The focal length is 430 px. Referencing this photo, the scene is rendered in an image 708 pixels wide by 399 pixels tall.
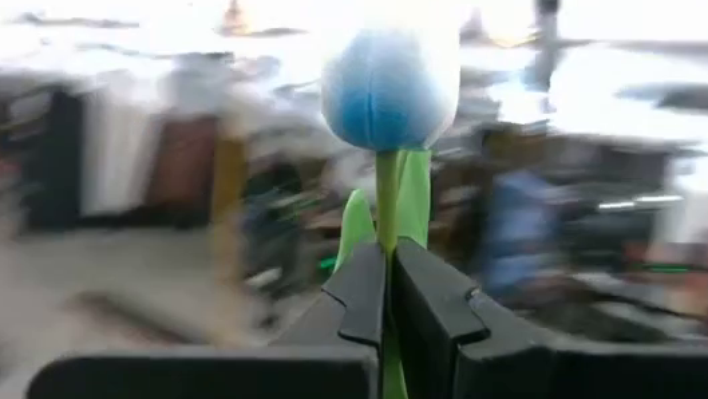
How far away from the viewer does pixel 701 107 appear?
10.177 ft

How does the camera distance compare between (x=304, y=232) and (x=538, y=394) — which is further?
(x=304, y=232)

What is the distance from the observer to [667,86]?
10.220 feet

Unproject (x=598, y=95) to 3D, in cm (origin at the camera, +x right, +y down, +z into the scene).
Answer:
(180.3, -76.6, 318.9)

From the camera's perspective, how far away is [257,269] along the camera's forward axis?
13.947ft

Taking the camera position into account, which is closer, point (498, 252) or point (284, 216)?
point (498, 252)

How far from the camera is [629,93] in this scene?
315.9 cm

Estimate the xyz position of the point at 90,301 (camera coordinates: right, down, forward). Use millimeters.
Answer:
(-2158, 837, 3505)

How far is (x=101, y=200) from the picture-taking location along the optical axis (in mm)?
4665

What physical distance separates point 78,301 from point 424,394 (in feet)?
13.542

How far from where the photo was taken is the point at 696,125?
3.119 metres

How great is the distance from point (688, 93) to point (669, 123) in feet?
0.794

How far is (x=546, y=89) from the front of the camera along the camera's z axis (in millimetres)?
3209

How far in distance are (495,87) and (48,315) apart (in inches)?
146.60

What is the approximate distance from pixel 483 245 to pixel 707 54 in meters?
2.949

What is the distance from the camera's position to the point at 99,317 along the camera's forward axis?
3.290 meters

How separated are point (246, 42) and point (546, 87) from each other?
2.956 meters

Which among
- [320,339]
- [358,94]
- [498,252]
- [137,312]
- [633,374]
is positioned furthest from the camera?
[137,312]

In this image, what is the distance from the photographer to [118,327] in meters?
3.229

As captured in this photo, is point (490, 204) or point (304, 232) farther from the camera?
point (304, 232)

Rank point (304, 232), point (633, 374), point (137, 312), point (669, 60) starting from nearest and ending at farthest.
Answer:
point (633, 374), point (669, 60), point (137, 312), point (304, 232)

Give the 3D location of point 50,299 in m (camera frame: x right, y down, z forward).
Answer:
(-2.394, 0.785, 3.362)

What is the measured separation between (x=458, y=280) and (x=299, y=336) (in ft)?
0.109
